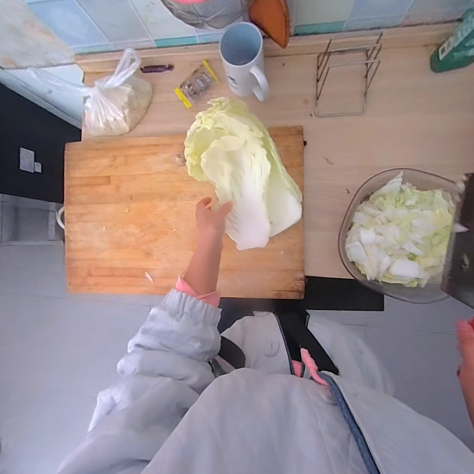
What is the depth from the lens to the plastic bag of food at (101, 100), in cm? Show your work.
Opposite edges: (31, 75), (137, 53)
Actual span parallel to the image plane ≈ 23.6 cm
Apparent span = √((137 - 31)² + (75 - 53)²) = 108 px
Focal length ≈ 230 px
Depth = focal length · actual span / apparent span = 230 · 23.6 / 108 = 50.3 cm
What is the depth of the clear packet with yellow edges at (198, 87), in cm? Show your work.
Opposite edges: (180, 100), (212, 69)
Actual span parallel to the image plane ≈ 10.2 cm
Apparent span = √((212 - 180)² + (100 - 69)²) = 45 px
Depth = focal length · actual span / apparent span = 230 · 10.2 / 45 = 52.1 cm
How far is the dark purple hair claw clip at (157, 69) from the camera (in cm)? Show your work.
Opposite edges: (140, 69), (173, 67)
Actual span parallel to the image plane ≈ 8.0 cm
Apparent span = √((173 - 140)² + (69 - 67)²) = 33 px
Depth = focal length · actual span / apparent span = 230 · 8.0 / 33 = 55.8 cm
